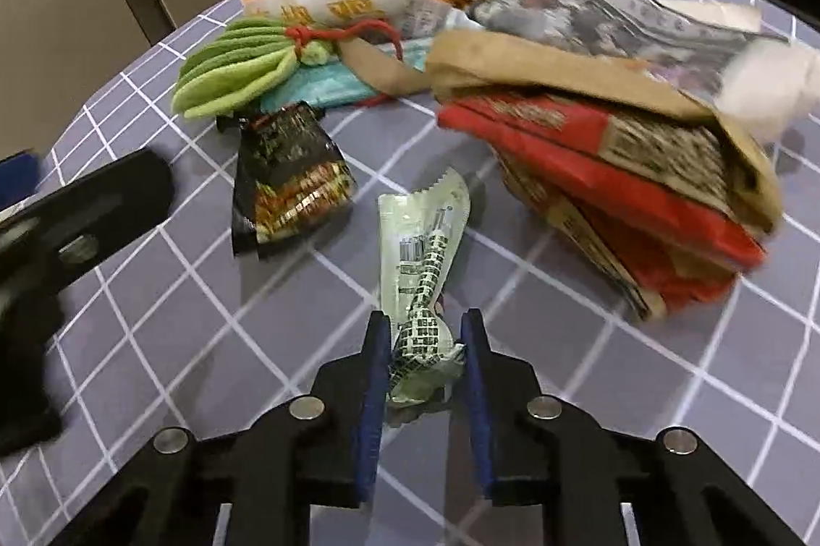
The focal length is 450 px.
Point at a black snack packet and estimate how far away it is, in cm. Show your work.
Pixel: (284, 178)
Edge pixels: (232, 201), (339, 148)
Span in pixels = √((339 − 232)² + (201 − 148)²) = 119 px
Physical span ≈ 4.2 cm
Depth = focal length × physical span / span in pixels = 450 × 4.2 / 119 = 15.9 cm
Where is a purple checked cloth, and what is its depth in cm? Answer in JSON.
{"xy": [784, 344], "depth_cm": 10.6}
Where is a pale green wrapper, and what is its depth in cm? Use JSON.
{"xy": [423, 250], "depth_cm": 13.4}
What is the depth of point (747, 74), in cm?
12.2
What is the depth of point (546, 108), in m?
0.10
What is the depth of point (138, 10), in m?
0.65
